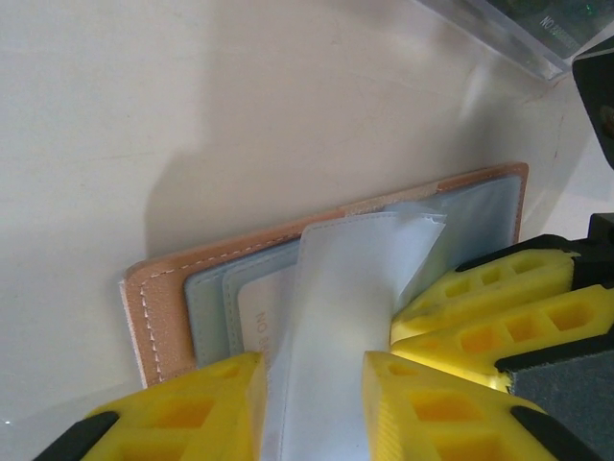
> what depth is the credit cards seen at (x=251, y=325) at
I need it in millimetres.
98 mm
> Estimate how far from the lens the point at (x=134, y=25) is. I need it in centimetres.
6.8 cm
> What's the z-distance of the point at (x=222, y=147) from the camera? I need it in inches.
3.3 in
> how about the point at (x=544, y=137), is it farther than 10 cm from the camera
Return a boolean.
true
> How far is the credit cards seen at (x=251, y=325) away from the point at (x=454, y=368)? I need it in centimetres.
5.4 cm
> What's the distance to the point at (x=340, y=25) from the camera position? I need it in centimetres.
9.3 cm
